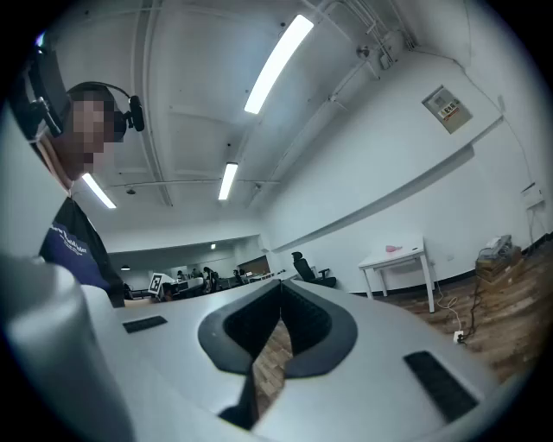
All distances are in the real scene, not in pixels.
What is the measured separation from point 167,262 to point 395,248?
665.7 centimetres

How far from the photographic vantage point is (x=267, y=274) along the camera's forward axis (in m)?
4.184

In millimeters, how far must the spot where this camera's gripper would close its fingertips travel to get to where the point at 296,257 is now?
2687

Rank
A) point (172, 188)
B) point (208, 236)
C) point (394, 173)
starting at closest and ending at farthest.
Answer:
point (394, 173), point (172, 188), point (208, 236)

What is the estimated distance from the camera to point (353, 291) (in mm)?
2055

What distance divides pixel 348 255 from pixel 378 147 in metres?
1.869

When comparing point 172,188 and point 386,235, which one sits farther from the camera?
point 172,188

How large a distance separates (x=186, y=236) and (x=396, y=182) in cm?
482.8

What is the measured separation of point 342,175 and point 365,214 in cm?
75.4

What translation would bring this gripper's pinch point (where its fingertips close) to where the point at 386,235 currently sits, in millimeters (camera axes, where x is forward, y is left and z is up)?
(1503, -1643, -225)

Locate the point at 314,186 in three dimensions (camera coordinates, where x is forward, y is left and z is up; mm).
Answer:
(2544, -752, 609)

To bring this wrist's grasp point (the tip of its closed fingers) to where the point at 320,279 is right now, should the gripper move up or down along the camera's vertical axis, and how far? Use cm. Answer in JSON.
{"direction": "down", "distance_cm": 120.7}

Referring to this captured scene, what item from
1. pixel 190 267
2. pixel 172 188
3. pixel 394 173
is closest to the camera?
pixel 394 173

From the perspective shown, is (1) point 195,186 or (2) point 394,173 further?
(1) point 195,186

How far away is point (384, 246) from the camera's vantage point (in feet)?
5.353

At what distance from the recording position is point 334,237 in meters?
2.418

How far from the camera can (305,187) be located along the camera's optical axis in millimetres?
2764

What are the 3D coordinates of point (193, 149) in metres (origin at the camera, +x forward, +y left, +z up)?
(2.174, 1.687, 1.351)

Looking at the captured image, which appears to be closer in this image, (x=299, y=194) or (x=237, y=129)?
(x=237, y=129)

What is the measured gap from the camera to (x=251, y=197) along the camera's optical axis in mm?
4136

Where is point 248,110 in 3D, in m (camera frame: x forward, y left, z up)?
(1.307, 0.361, 1.311)

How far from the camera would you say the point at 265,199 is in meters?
4.320

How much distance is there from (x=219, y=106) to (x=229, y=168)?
1056 mm

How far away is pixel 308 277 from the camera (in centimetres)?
243.3

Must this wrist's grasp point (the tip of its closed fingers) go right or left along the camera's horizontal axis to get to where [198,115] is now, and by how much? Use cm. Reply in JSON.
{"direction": "left", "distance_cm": 126.1}

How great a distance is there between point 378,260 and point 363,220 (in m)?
0.818

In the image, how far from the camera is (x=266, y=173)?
3.441 metres
